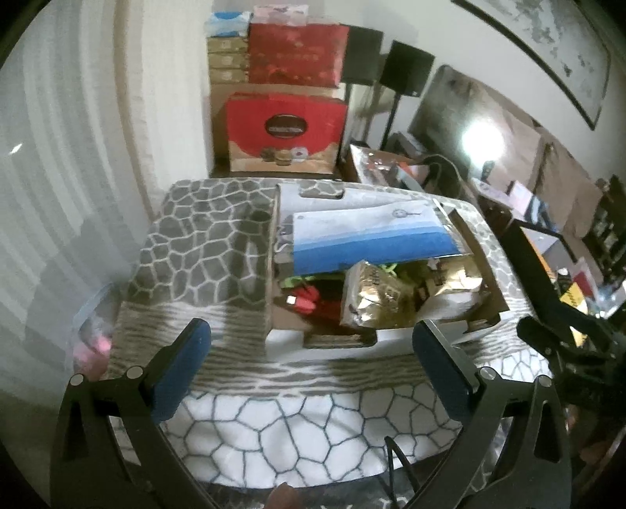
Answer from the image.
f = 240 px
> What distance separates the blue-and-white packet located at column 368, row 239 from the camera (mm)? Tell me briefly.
239 mm or so.
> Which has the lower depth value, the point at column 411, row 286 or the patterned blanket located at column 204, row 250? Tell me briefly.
The point at column 411, row 286 is closer to the camera.
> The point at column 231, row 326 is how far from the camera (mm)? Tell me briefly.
Somewhere near 218 mm.
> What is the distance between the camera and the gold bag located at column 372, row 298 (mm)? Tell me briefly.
Roughly 188 mm.
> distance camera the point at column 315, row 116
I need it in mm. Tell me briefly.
Close to 589 mm.
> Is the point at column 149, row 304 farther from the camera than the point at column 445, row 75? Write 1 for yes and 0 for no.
0
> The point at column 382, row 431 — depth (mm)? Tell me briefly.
Somewhere near 165 mm.
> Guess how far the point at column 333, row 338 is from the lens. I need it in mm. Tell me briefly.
Its depth is about 171 mm.
